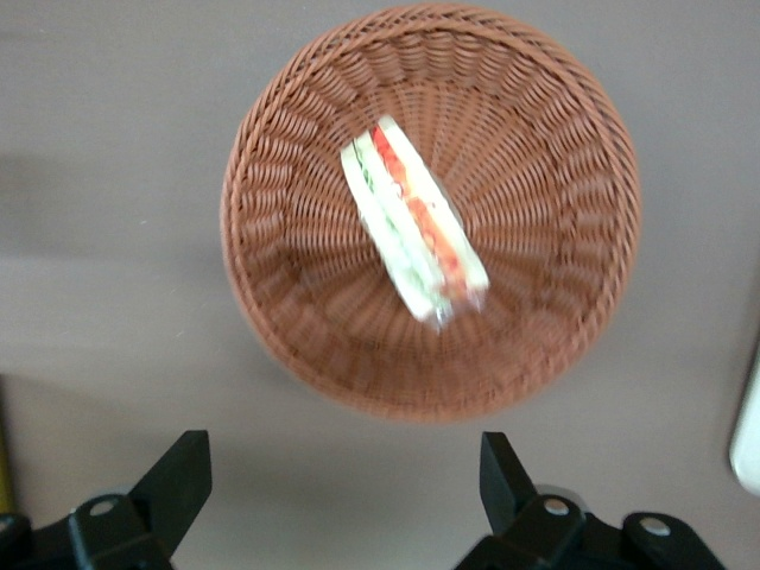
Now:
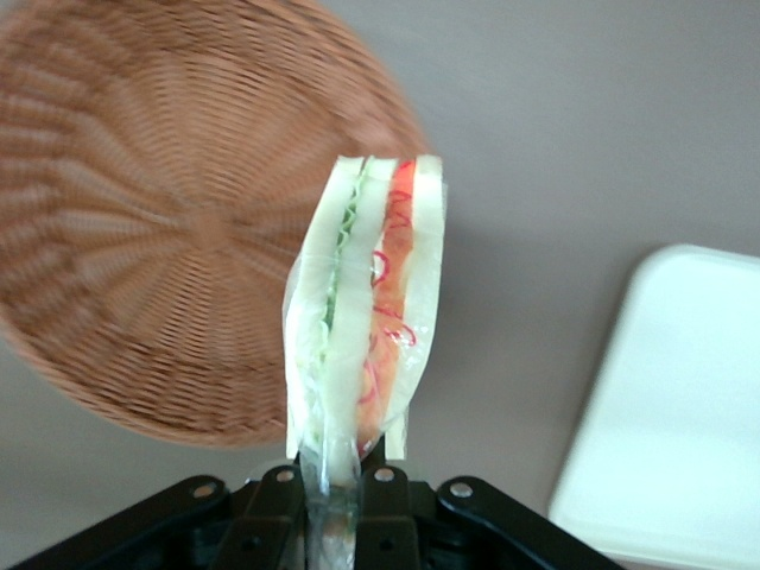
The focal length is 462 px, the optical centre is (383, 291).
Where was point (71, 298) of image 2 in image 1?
[303, 307]
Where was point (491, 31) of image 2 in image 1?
[652, 33]
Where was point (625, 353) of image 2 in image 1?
out of view
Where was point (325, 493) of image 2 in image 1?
moved
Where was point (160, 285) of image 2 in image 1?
[376, 287]
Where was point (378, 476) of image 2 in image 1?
on the gripper
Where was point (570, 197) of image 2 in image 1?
[730, 167]
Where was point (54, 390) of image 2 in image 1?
[273, 394]
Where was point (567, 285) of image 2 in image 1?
[731, 245]
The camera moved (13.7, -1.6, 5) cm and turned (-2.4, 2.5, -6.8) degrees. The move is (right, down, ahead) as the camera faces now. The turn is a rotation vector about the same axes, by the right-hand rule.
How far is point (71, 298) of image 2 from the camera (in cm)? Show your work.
Same point in image 1: (303, 307)
Lens distortion: small
With the camera's turn undone = (303, 307) rotated by (2.4, -2.5, 6.8) degrees = (282, 277)
Disparity in x = 282 - 71 = 211 px
Pixels from centre = 282 - 383 = -101 px
Depth = (focal length * move right - pixels from centre * move ahead) / disparity = (462 * 13.7 - (-101) * 5) / 211 = (6329.4 - (-505)) / 211 = 6834.4 / 211 = 32.4 cm
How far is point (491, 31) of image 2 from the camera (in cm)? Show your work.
Same point in image 1: (652, 33)
Lens distortion: small
With the camera's turn undone = (652, 33) rotated by (2.4, -2.5, 6.8) degrees = (661, 47)
Disparity in x = 661 - 491 = 170 px
Pixels from centre = 661 - 383 = 278 px
Depth = (focal length * move right - pixels from centre * move ahead) / disparity = (462 * 13.7 - 278 * 5) / 170 = (6329.4 - 1390) / 170 = 4939.4 / 170 = 29.1 cm
